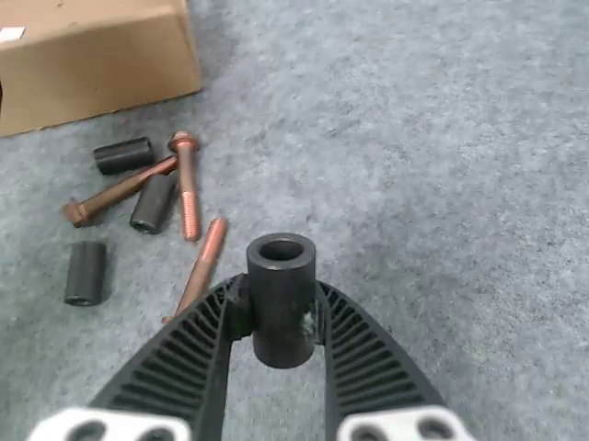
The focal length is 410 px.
What is the depth value of the point at column 529, row 151, in centimeters? Format: JSON
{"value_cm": 28.3}

Between the black sleeve seen at column 281, row 276 and the point at column 564, row 322, what's closest to the camera? Format: JSON
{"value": "black sleeve seen at column 281, row 276"}

distance camera the point at column 244, row 252
Answer in centimeters. Format: JSON
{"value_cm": 25.1}

More than 61 centimeters between the camera and the point at column 51, row 274? Format: JSON
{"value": false}

Estimate depth: the point at column 7, row 398. Answer in centimeters. Format: JSON
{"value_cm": 21.6}

The point at column 506, row 14 — depth, in centimeters? Format: JSON
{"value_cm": 34.5}

